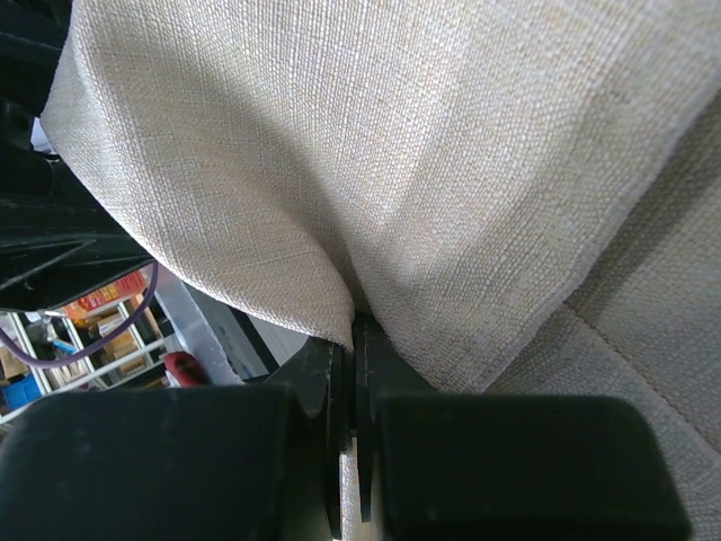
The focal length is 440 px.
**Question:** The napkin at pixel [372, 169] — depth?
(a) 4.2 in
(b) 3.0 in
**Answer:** (a) 4.2 in

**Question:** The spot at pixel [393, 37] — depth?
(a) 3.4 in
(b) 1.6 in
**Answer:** (a) 3.4 in

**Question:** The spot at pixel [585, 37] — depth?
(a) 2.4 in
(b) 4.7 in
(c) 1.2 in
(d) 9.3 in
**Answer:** (a) 2.4 in

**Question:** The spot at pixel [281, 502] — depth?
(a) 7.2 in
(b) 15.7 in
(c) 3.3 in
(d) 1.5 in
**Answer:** (d) 1.5 in

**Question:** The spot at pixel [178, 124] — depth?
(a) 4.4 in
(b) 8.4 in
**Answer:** (a) 4.4 in

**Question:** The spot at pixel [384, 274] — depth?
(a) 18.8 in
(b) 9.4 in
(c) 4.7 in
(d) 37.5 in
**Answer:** (c) 4.7 in

